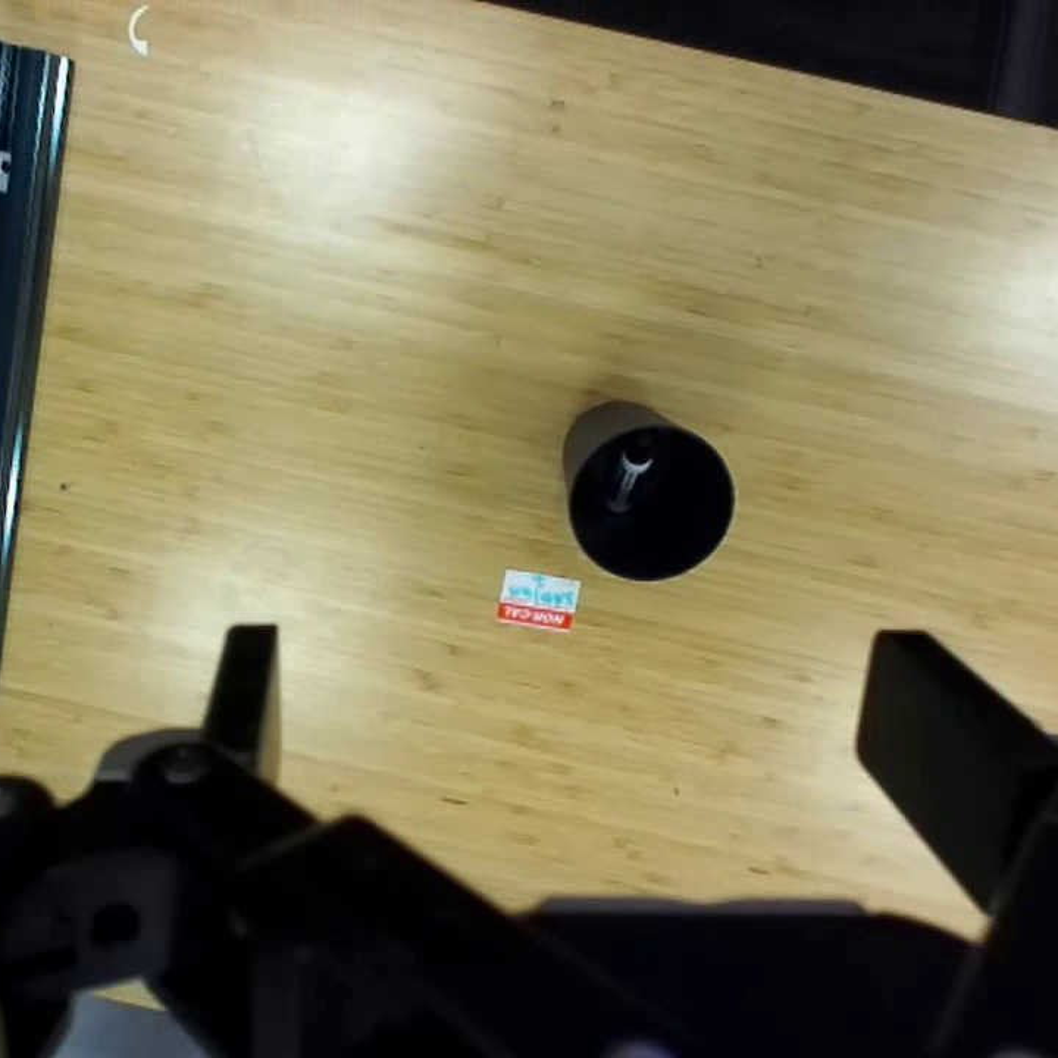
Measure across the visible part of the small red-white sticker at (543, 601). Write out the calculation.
Physical span ≈ 5.3 cm
Opposite edges: (500, 594), (576, 607)
Span in the image = √((576 − 500)² + (607 − 594)²) = 77 px
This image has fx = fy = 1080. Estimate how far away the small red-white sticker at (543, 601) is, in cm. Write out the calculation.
Distance = focal length × physical span ÷ span in the image = 1080 × 5.3 ÷ 77 = 74.3 cm
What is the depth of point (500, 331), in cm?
68.7
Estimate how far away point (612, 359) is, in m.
0.688
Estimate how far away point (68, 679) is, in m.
0.787
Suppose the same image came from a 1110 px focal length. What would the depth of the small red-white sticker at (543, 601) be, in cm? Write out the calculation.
Distance = focal length × physical span ÷ span in the image = 1110 × 5.3 ÷ 77 = 76.4 cm
